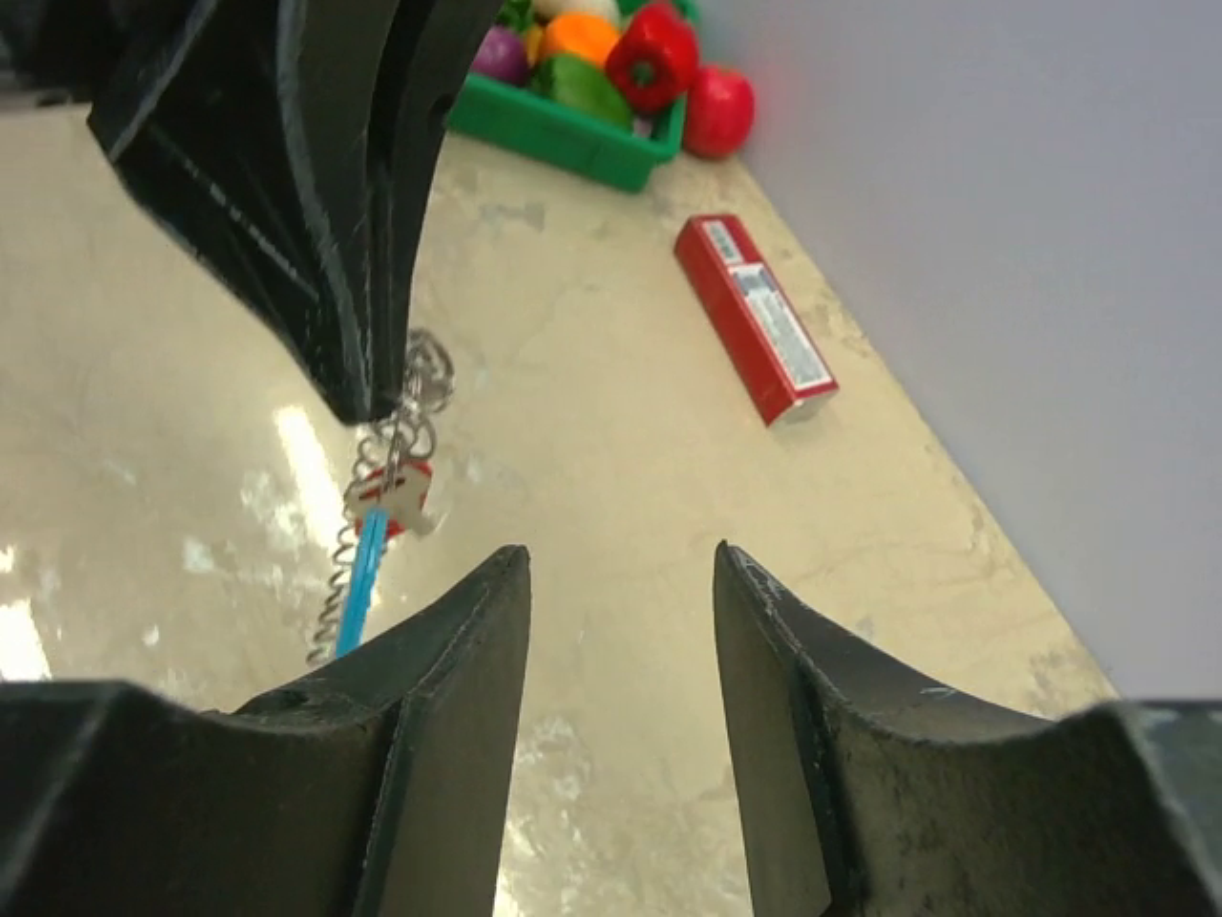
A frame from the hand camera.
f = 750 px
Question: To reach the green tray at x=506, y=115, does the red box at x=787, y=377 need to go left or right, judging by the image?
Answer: left

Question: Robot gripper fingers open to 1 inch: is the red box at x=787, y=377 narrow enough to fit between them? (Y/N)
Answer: N

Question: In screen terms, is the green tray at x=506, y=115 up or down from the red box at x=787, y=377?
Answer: up

